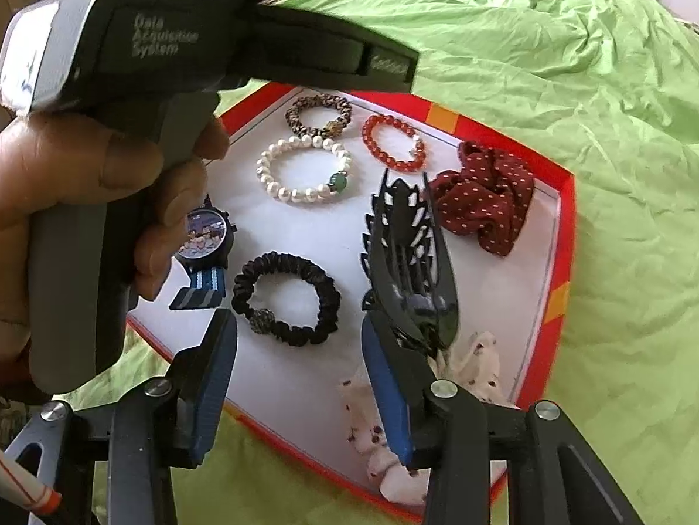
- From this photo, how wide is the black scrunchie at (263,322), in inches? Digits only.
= 2.3
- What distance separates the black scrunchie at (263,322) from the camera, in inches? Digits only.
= 7.1
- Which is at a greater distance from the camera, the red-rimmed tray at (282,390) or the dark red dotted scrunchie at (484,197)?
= dark red dotted scrunchie
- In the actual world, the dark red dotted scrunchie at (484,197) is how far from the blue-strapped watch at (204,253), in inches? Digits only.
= 6.8
